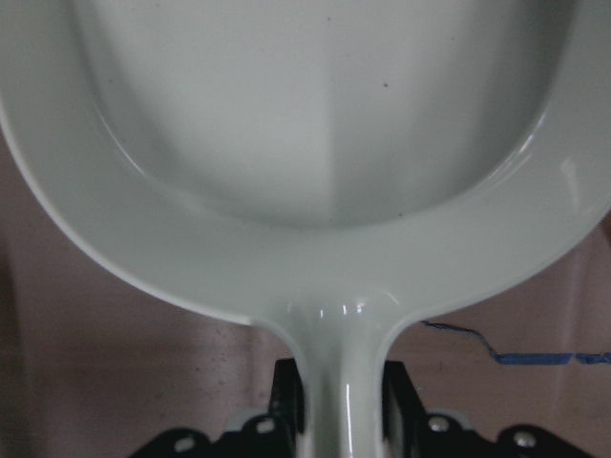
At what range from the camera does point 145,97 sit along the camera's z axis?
0.608 feet

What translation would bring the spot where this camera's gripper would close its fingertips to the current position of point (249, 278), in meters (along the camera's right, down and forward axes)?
(-0.034, -0.039, 0.008)

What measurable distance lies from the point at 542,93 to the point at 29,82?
19.7 centimetres

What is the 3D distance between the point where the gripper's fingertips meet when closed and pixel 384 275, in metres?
0.044

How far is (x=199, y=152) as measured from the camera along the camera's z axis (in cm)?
19.1

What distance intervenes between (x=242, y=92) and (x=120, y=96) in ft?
0.167

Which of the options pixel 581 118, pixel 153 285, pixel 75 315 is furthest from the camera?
pixel 75 315

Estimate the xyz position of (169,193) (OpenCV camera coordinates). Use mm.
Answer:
(-60, -16, 193)

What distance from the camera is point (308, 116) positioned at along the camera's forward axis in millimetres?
188

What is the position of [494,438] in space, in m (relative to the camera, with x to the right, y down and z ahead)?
(0.157, 0.176, 0.371)

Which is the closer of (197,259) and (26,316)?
(197,259)

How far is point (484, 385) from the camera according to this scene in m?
0.359

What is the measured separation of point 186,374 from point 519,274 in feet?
0.924

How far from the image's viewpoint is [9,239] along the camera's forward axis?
1.085 ft

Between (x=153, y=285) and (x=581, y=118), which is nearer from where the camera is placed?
(x=153, y=285)

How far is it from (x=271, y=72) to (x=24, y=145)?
9.7cm

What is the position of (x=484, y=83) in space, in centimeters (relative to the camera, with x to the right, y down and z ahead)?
(7.2, -6.0, 18.2)

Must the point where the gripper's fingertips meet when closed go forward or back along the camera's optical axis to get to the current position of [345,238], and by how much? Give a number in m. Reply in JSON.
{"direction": "forward", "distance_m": 0.026}

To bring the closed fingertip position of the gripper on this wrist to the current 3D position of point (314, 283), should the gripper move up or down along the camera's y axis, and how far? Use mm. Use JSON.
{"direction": "up", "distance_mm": 37}

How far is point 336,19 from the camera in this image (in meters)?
0.181

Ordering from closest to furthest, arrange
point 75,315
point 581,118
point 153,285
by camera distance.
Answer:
point 153,285, point 581,118, point 75,315

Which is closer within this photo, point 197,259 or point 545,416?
point 197,259

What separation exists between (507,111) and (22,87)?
0.611ft

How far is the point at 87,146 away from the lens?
179mm

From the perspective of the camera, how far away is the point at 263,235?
0.624 feet

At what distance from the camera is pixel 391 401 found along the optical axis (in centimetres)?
13.8

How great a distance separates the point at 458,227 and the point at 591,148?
62 millimetres
